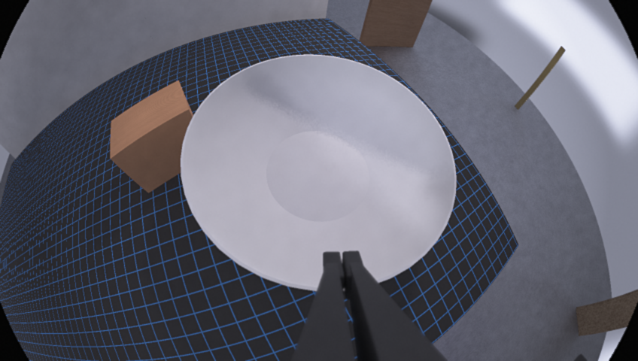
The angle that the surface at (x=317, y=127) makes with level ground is 23°.
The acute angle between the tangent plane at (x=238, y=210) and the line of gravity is 56°.
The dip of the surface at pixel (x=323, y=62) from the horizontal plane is 86°.
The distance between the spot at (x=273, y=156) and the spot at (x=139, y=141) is 15.5 cm.
